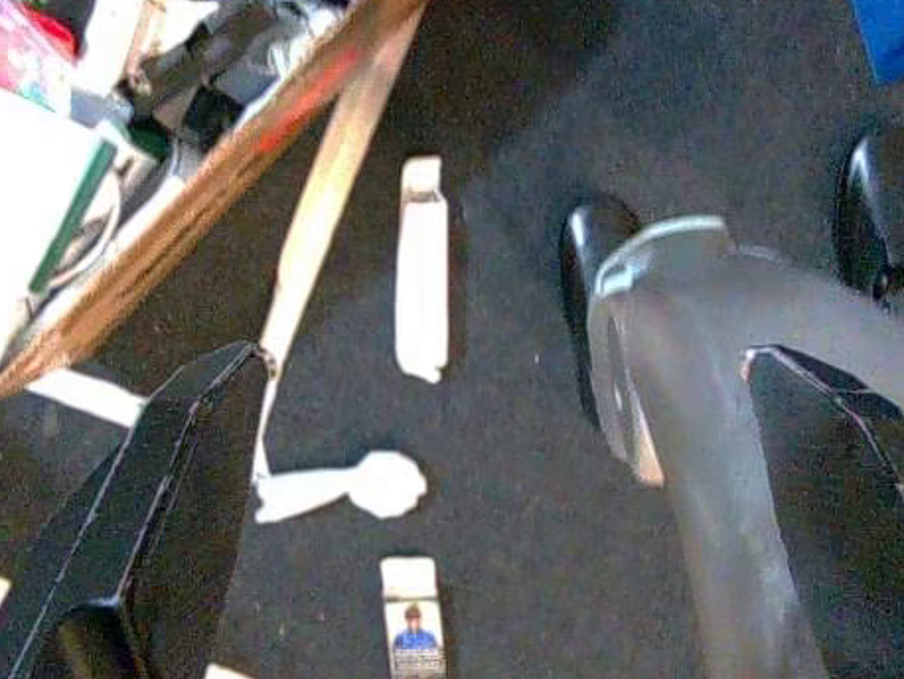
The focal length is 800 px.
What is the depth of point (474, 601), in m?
0.687
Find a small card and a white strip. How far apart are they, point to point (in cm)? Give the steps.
Small card: pixel (417, 654), depth: about 67.5 cm
White strip: pixel (421, 265), depth: about 61.6 cm
Difference in the image plane: about 33.3 cm
Depth difference = 67.5 - 61.6 = 5.9 cm
Straight-line distance = sqrt(difference in the image plane^2 + depth difference^2) = sqrt(33.3^2 + 5.9^2) = 33.8 cm
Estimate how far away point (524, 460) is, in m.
0.664
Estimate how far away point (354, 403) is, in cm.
66.4
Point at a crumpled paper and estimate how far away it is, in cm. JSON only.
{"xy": [352, 488], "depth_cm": 65.2}
